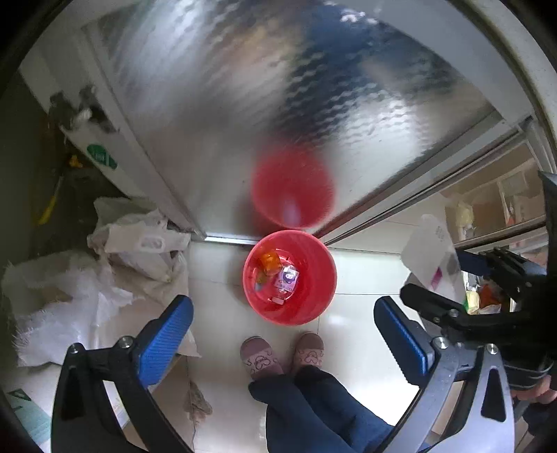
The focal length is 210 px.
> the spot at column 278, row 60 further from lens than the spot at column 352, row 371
no
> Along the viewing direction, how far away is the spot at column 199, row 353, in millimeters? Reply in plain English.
I'd say 539mm.
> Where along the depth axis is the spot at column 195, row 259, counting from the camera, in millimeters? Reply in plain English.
Maybe 599mm.
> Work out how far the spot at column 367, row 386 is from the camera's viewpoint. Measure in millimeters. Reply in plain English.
602mm.
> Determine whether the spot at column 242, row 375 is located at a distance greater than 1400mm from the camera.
no
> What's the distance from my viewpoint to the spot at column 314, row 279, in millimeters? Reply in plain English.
I'd estimate 535mm.
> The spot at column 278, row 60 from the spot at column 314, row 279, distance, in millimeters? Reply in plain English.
503mm
